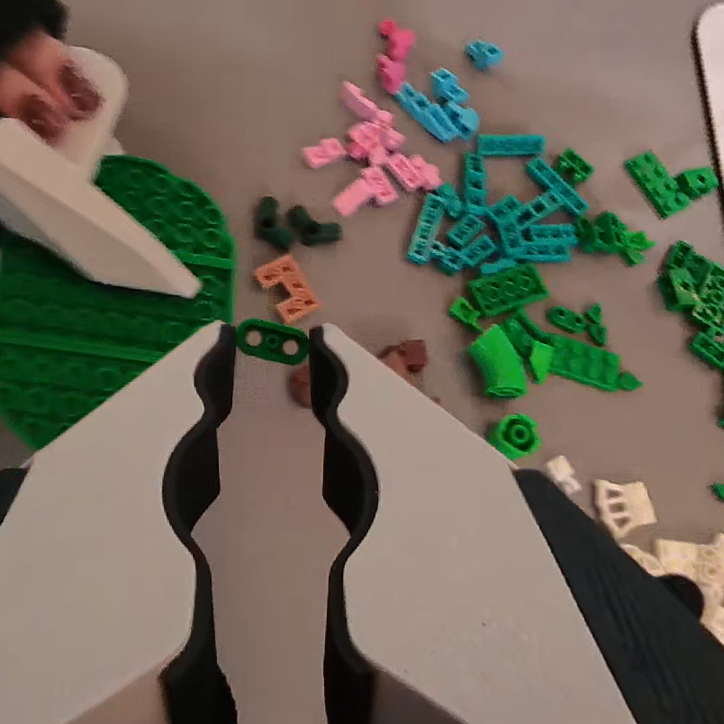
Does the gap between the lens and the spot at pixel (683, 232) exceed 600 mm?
no

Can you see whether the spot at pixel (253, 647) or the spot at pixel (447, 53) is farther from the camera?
spot at pixel (447, 53)

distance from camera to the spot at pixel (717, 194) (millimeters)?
369

